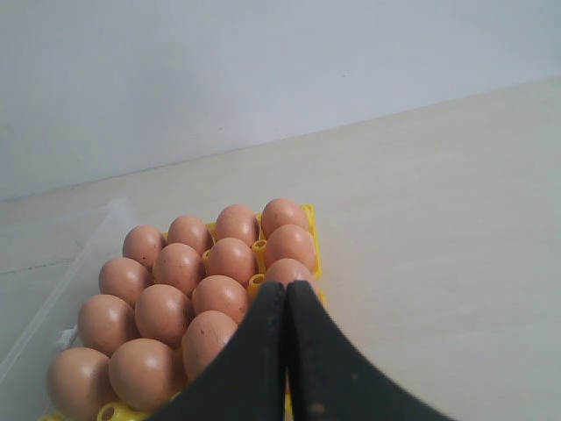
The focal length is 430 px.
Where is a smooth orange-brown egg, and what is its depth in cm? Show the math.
Position in the image: (230, 258)
Edges: (209, 252), (258, 267)
Span in pixels = sqrt((258 - 209)**2 + (267 - 252)**2) = 51 px
Real span ~ 4.2 cm
Distance = focal length * real span / span in pixels = 430 * 4.2 / 51 = 35.4 cm
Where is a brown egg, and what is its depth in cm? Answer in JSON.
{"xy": [106, 317], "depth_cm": 32.6}
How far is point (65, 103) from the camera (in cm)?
66.5
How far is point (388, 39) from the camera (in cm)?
62.4
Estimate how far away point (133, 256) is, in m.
0.402
